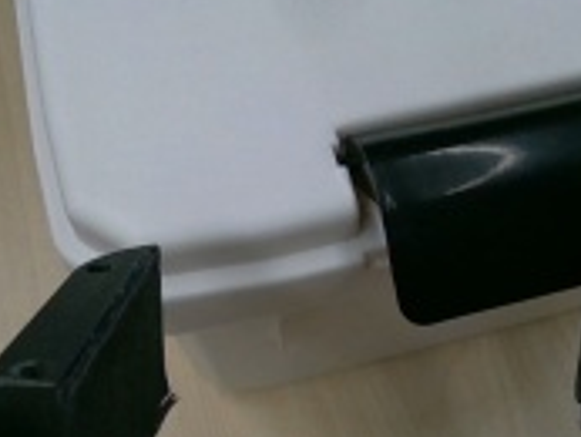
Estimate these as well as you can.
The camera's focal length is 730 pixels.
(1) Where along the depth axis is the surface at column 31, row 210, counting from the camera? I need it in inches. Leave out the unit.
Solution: 11.6
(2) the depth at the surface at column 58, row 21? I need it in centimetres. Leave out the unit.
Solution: 14.9
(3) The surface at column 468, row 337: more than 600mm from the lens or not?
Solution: No
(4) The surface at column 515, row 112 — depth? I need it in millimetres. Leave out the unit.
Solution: 133
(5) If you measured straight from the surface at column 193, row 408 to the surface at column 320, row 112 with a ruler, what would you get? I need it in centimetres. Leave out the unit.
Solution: 15.5
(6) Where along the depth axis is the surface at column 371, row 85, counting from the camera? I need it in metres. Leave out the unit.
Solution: 0.141
